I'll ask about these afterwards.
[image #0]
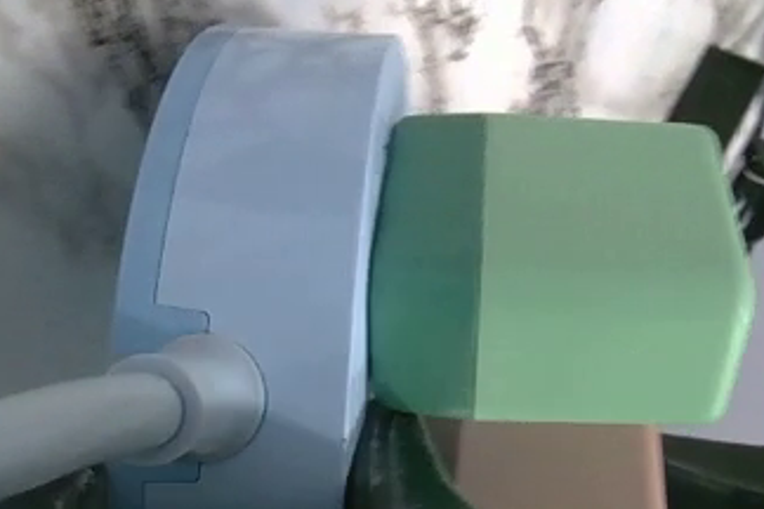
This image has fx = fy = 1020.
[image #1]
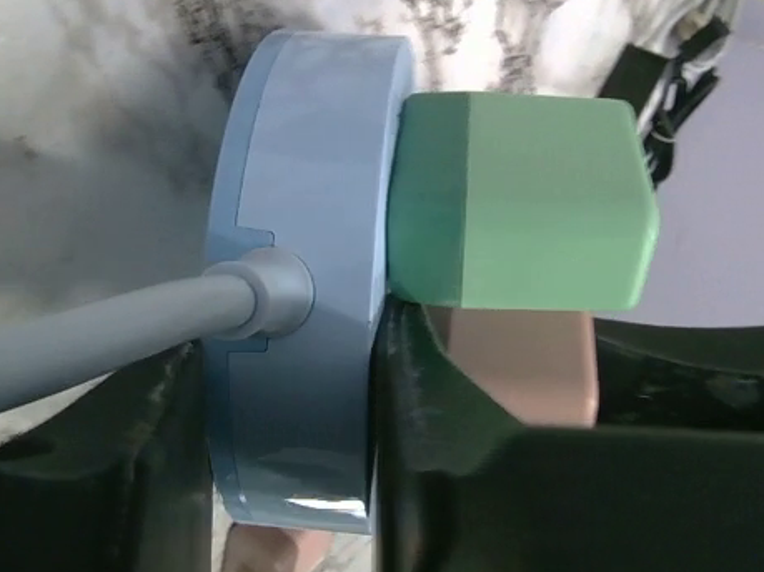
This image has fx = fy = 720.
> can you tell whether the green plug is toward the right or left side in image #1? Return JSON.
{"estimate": "right"}
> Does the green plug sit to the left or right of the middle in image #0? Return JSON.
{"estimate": "right"}
